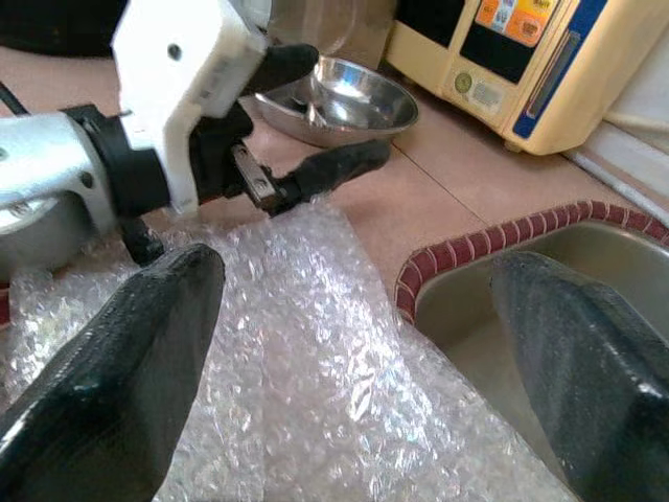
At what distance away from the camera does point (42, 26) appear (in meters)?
0.33

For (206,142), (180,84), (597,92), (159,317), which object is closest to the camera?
(159,317)

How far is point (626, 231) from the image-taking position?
0.38m

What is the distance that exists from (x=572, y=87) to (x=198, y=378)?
0.38 meters

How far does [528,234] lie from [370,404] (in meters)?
0.25

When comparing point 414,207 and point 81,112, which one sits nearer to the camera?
point 81,112

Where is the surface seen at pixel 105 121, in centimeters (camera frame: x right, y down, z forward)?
(-9.4, -4.9, 16.8)

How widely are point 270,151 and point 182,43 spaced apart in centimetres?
17.7

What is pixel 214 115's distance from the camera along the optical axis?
0.573 feet

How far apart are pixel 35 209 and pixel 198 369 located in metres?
0.11

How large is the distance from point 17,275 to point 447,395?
0.17 m

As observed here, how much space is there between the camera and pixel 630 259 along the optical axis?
0.38m

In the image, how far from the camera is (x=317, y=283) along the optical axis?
16.3 centimetres

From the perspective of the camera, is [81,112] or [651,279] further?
[651,279]

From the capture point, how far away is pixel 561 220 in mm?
354

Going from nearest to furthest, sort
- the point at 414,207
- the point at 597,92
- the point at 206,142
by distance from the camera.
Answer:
the point at 206,142
the point at 414,207
the point at 597,92

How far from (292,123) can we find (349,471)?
269 mm

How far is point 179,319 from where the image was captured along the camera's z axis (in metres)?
0.07

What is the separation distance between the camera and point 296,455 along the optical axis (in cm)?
12.4

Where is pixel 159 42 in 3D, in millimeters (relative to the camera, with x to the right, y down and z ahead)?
(-62, -71, 147)

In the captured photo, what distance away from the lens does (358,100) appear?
408mm

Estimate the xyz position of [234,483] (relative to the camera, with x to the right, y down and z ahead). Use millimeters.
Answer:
(-28, 69, 117)

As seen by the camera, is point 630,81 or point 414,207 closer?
point 414,207
